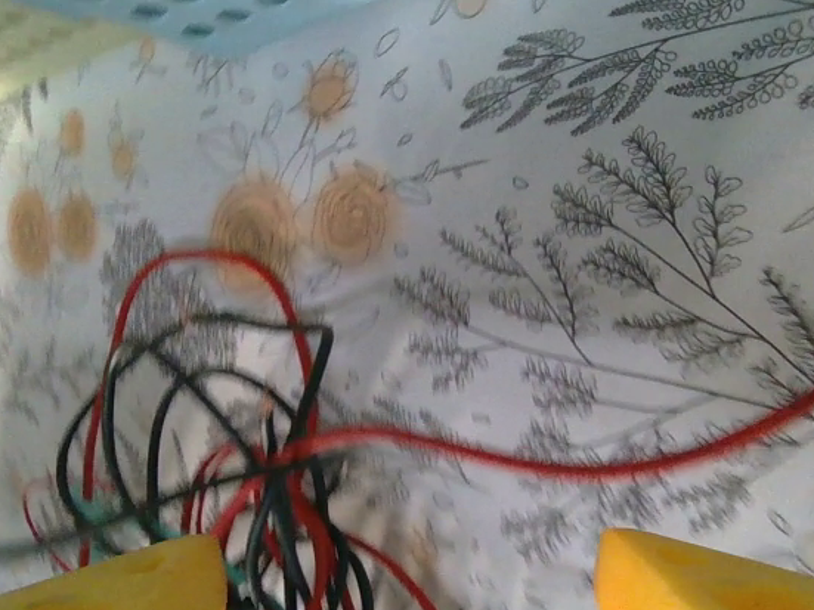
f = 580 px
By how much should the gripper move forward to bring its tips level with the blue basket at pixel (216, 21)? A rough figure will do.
Looking down the gripper's axis, the fingertips are behind the blue basket at pixel (216, 21) by 11 centimetres.
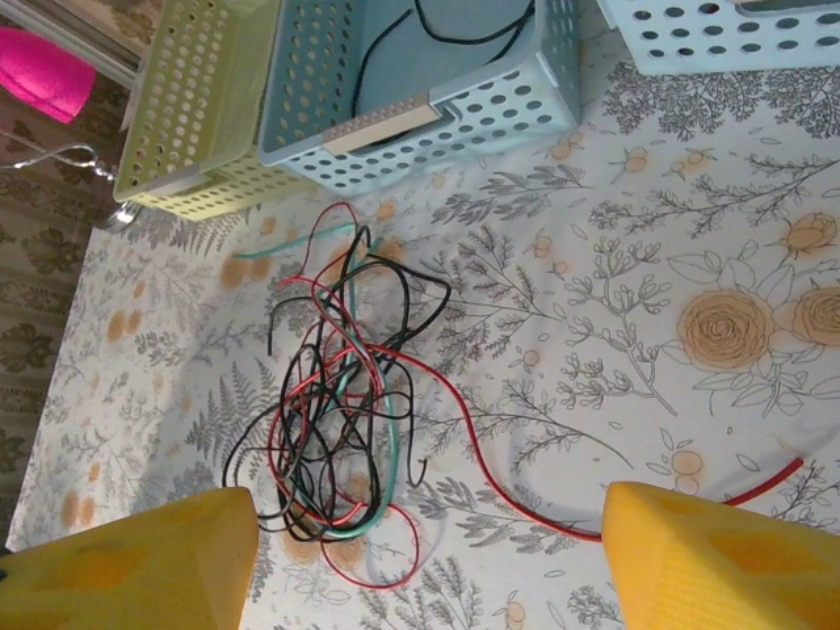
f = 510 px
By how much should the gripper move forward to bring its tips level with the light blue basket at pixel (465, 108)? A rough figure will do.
Looking down the gripper's axis, the fingertips are behind the light blue basket at pixel (465, 108) by 24 centimetres.
